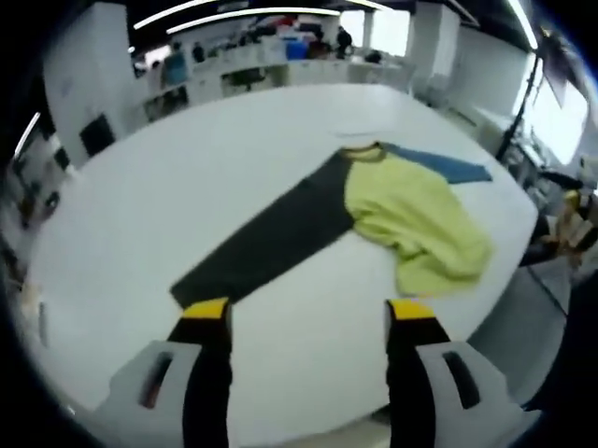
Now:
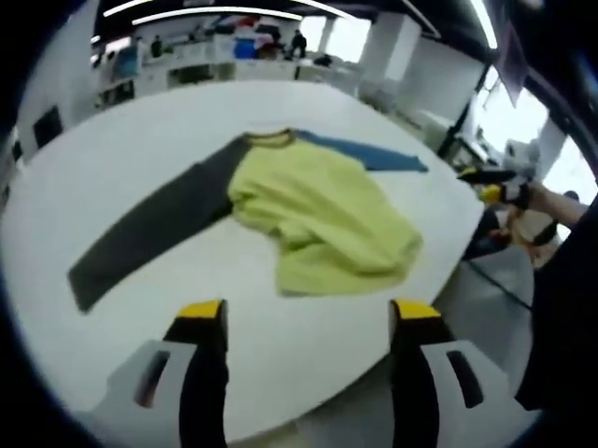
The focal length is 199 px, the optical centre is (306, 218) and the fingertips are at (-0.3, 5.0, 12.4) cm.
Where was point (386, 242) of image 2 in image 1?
[468, 250]
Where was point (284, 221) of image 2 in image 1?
[400, 236]
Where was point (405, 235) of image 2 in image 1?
[481, 244]
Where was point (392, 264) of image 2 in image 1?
[472, 270]
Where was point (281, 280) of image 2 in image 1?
[401, 286]
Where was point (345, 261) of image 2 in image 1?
[442, 268]
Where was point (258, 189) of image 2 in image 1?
[372, 207]
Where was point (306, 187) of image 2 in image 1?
[408, 203]
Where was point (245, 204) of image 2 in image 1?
[363, 221]
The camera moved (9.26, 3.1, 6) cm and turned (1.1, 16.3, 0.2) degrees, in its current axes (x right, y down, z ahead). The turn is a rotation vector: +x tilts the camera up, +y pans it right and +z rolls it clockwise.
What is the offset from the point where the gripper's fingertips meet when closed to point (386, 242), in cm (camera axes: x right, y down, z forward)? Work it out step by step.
Same point in image 1: (468, 250)
Lens distortion: too large to triangulate
Depth by eye ≈ 29.3 cm
Right of the camera ≈ 12.5 cm
Down from the camera ≈ 3.6 cm
From the fingertips = (right, down, depth) - fingertips = (12.5, 3.6, 29.3) - (-0.3, 5.0, 12.4) = (12.8, -1.4, 16.9) cm
Is that point where the fingertips would close? no
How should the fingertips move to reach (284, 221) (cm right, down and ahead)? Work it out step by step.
Same point in image 1: (400, 236)
Lens distortion: too large to triangulate
Depth by eye ≈ 26.7 cm
Right of the camera = (x - centre x) × depth / focal length = (284 - 306) × 26.7 / 199 = -3.0 cm
Down from the camera = (y - centre y) × depth / focal length = (221 - 218) × 26.7 / 199 = 0.4 cm
From the fingertips = (right, down, depth) - fingertips = (-3.0, 0.4, 26.7) - (-0.3, 5.0, 12.4) = (-2.7, -4.6, 14.3) cm
Is that point where the fingertips would close? no
